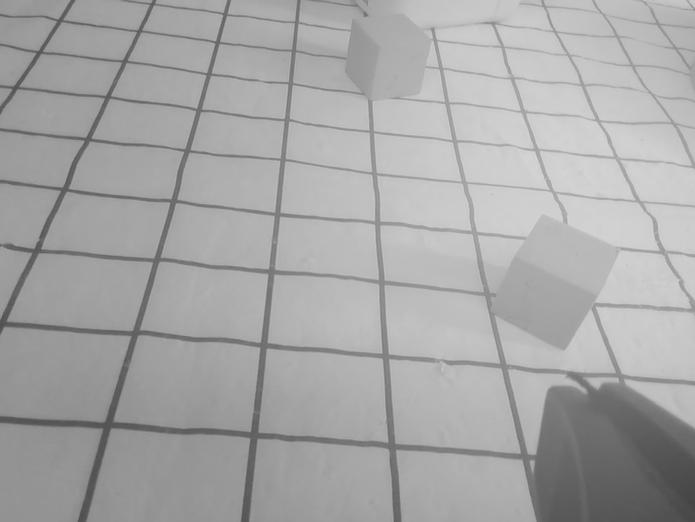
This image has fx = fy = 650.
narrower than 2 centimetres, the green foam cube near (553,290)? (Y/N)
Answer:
N.
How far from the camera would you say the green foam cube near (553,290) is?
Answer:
Approximately 25.6 centimetres.
